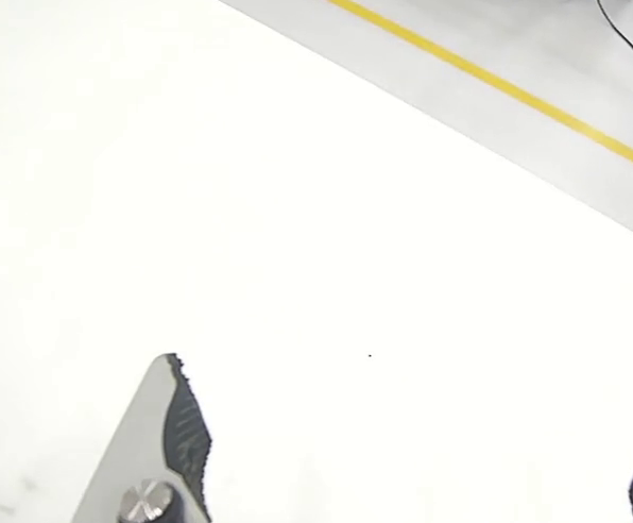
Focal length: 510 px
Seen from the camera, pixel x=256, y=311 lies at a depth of 29.7 centimetres.
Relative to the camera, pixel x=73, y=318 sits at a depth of 28.4 centimetres.
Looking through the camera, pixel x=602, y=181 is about 170.1 centimetres away.
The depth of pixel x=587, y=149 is 181.8 centimetres.
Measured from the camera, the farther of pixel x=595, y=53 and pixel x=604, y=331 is pixel x=595, y=53.
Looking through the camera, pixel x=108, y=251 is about 31.7 centimetres away.
